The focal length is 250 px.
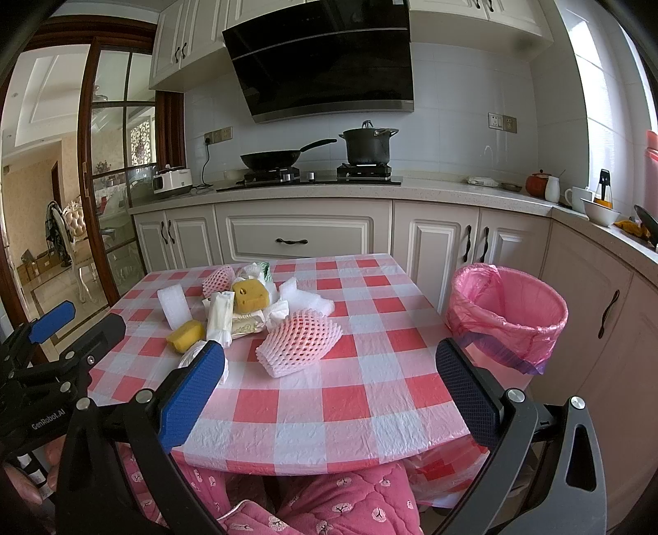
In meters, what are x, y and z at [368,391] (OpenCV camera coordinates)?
(0.050, 0.158, 0.307)

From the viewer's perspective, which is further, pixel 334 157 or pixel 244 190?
pixel 334 157

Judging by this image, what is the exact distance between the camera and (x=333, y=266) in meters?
0.698

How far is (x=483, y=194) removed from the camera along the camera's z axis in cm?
66.5

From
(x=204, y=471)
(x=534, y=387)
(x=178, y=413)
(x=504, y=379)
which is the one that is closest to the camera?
(x=178, y=413)

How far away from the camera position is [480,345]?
320 mm

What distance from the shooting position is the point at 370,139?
3.016 feet

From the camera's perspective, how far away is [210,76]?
47.09 inches

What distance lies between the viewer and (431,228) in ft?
2.572

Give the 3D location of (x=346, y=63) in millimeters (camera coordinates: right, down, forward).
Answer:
(74, -985, 898)

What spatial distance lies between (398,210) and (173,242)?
3.716ft

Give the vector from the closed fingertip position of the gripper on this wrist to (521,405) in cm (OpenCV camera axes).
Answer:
(6.1, 0.7, -7.3)

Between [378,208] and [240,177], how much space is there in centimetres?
78.0

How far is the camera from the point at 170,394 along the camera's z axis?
67 millimetres

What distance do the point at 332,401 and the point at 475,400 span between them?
25.8cm

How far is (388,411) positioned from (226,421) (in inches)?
8.01

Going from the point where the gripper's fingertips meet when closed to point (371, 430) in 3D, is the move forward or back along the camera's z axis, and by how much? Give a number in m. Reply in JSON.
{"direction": "forward", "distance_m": 0.121}

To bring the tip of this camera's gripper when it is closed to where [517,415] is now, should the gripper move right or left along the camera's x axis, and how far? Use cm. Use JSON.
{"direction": "right", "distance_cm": 5.6}

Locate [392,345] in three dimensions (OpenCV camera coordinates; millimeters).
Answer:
(98, 119, 387)

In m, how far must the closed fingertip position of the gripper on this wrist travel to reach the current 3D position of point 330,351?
0.269

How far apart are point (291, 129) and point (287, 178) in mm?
588

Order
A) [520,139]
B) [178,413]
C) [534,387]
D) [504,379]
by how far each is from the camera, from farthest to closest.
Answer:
[520,139] → [534,387] → [504,379] → [178,413]

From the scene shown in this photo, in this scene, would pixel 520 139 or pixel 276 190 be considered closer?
pixel 276 190

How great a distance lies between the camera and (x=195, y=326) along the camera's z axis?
383mm

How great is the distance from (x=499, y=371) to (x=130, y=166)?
6.960 ft

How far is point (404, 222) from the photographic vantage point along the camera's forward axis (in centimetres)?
80.4

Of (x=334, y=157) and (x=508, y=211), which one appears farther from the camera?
(x=334, y=157)
